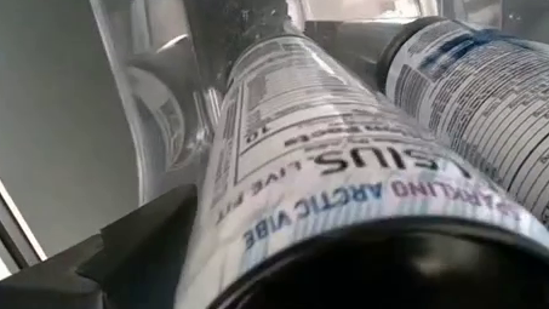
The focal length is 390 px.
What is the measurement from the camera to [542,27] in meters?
0.188

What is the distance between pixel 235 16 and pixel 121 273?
0.138m

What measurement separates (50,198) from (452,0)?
0.749 ft

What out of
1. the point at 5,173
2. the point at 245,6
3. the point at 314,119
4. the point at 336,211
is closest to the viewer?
the point at 336,211

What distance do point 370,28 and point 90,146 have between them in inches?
5.95

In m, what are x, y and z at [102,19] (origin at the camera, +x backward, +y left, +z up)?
(-0.176, 0.079, 0.062)

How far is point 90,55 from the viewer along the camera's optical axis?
0.182 m

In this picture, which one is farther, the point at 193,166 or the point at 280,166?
the point at 193,166

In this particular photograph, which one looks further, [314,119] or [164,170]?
[164,170]

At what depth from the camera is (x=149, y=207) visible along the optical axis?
0.087m

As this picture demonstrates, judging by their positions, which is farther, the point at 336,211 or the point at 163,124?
the point at 163,124

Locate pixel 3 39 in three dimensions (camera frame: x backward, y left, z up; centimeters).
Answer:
(-17.7, 12.6, 5.3)

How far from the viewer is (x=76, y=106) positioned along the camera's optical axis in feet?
0.627

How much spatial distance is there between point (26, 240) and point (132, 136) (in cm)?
9.0

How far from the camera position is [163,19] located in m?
0.177

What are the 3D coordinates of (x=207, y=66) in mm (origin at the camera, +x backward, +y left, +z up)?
(-185, 32, 42)

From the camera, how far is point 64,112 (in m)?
0.192

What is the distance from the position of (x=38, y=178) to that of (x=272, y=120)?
0.177 metres

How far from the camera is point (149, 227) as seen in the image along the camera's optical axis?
78 mm

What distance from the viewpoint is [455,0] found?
183 millimetres

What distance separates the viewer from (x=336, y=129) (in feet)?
0.221

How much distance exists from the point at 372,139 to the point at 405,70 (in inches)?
4.22

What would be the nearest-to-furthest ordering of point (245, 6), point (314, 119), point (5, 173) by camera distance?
point (314, 119), point (245, 6), point (5, 173)
